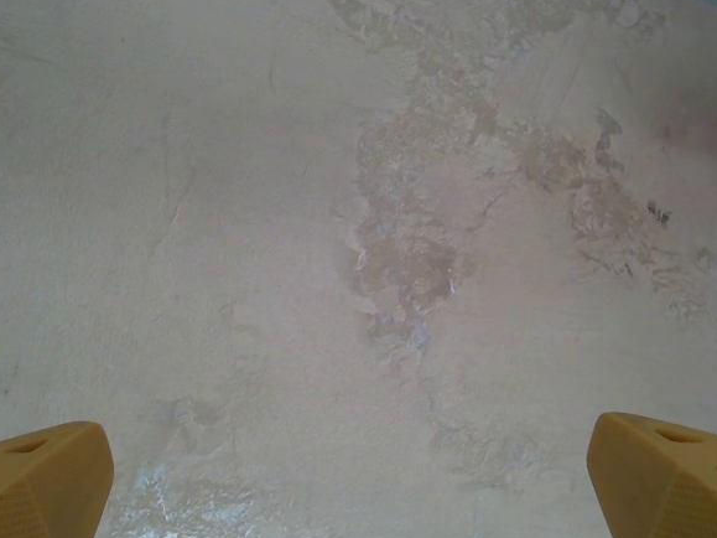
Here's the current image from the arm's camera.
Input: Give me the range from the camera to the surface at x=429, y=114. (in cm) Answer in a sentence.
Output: The surface at x=429, y=114 appears at a camera distance of 35.4 centimetres.
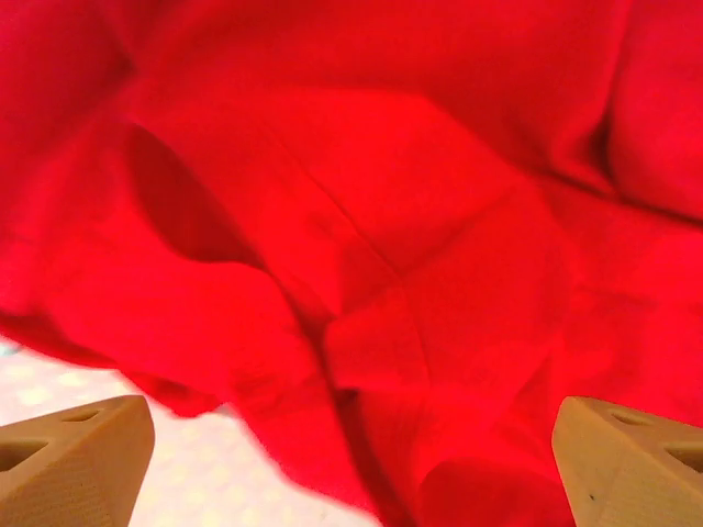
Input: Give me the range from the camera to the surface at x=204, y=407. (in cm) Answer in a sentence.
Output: The surface at x=204, y=407 appears at a camera distance of 18.4 centimetres.
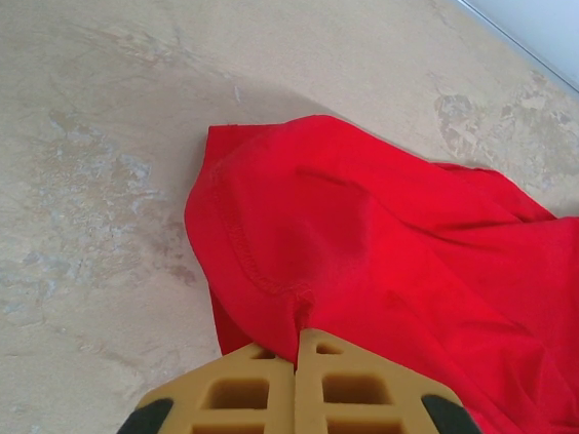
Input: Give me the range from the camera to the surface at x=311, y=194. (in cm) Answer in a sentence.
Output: The surface at x=311, y=194 appears at a camera distance of 30.2 centimetres.
